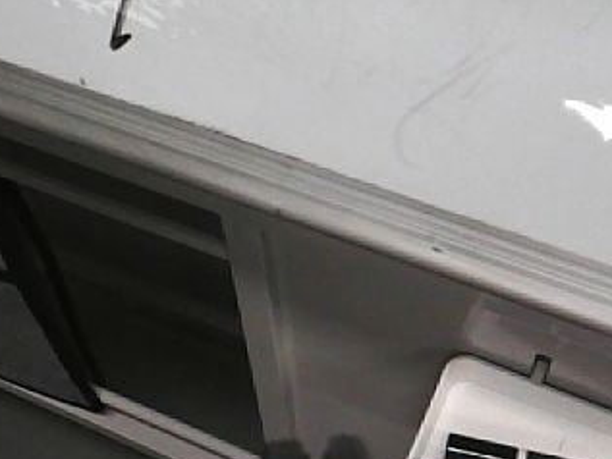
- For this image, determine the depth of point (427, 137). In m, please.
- 0.296 m
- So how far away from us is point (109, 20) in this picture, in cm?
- 33.2 cm
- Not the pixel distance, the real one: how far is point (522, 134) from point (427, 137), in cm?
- 2.9 cm
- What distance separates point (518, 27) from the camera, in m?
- 0.279 m
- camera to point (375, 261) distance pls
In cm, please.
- 31.6 cm
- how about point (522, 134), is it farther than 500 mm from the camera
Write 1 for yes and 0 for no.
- 0
